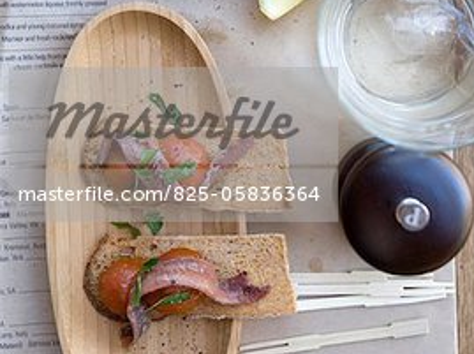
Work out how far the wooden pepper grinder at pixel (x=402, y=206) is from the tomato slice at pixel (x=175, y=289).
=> 10.6 cm
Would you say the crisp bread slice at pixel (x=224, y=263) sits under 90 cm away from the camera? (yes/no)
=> Yes
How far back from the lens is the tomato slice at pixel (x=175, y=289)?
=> 69.7 cm
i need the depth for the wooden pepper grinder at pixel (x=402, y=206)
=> 67.7 cm
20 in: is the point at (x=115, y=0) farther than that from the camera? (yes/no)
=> Yes
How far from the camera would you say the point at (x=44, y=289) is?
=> 71.8 cm
